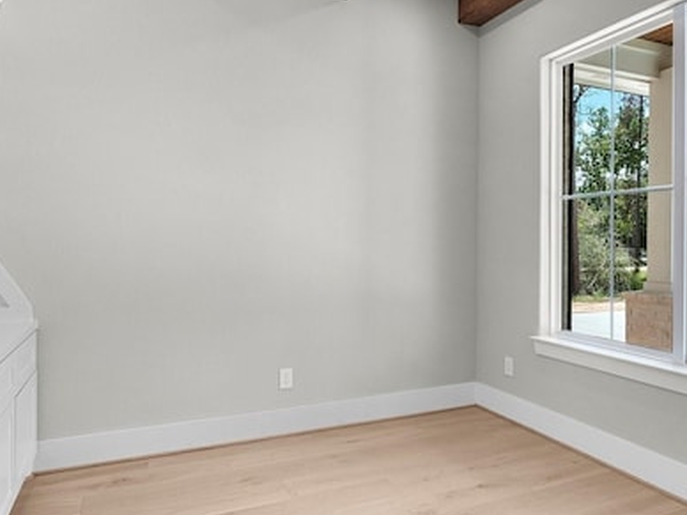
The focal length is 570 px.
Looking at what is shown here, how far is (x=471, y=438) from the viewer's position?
11.3 ft

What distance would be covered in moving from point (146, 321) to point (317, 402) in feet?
3.75

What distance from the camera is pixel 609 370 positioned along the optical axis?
9.60 ft

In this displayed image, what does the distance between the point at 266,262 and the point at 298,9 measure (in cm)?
157

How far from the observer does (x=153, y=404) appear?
3321mm

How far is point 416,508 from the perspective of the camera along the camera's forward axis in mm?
2591

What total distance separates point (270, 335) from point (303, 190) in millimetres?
910

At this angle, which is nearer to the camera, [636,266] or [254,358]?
[636,266]

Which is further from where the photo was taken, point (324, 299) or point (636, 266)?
point (324, 299)

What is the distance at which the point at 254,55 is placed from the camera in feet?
11.3

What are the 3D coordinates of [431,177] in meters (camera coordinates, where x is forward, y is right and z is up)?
(3.94, 0.62, 0.56)

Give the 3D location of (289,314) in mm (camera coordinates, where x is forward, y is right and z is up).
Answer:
(3587, -317, -346)

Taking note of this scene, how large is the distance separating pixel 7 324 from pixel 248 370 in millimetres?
1233

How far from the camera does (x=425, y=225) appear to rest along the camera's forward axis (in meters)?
3.94

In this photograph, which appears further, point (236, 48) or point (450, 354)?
point (450, 354)

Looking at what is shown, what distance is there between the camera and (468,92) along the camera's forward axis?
4017 mm

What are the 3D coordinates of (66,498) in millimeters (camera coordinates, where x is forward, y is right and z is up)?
(2841, -1266, -1112)

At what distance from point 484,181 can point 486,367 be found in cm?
133

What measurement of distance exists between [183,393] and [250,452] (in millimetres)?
503

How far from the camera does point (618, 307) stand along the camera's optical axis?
308 centimetres

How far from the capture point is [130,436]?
3.28 m
